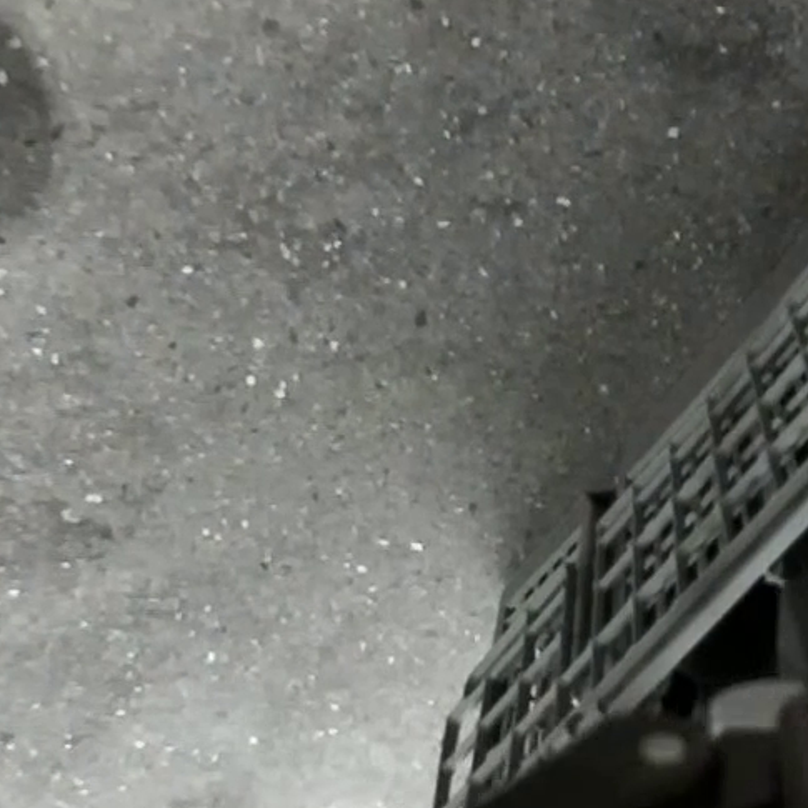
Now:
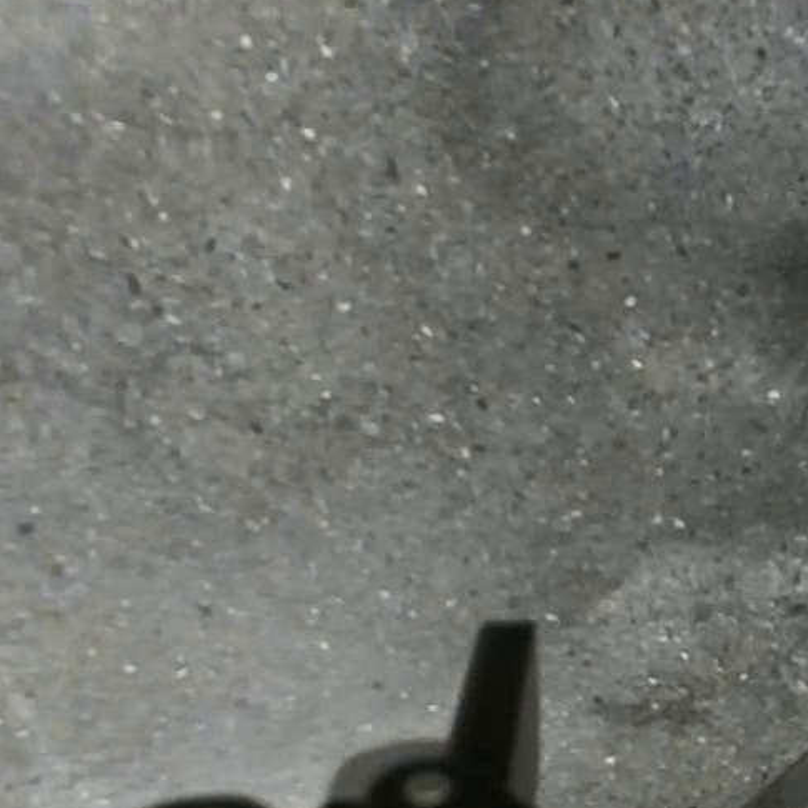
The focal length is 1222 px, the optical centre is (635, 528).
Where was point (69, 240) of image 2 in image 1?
out of view
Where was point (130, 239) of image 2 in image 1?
out of view
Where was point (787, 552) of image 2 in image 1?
out of view
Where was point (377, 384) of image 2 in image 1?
out of view
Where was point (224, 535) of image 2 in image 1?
out of view
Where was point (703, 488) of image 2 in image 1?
out of view
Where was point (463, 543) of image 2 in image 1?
out of view
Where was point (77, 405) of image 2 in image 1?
out of view
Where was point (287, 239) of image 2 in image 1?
out of view
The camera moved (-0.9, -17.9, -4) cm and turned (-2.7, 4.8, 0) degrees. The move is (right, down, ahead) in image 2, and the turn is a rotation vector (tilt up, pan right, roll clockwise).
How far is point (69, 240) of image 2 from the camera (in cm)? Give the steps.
In image 1: out of view, so can't triangulate
Depth ≈ 25.0 cm
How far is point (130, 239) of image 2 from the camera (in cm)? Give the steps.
In image 1: out of view, so can't triangulate
Depth ≈ 25.1 cm
